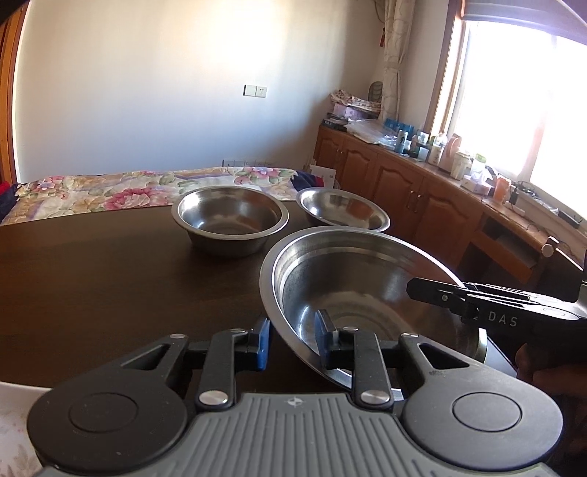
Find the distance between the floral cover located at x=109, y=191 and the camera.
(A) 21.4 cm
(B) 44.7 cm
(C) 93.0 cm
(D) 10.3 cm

C

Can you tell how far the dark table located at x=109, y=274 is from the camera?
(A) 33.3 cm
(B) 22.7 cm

B

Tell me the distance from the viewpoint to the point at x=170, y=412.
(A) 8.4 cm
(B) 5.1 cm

B

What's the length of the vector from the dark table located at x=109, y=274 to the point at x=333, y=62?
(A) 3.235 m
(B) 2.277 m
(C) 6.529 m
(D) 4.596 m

B

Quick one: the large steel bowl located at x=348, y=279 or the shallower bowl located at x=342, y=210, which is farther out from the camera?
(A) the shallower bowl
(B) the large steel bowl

A

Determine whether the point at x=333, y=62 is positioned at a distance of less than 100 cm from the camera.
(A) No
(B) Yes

A

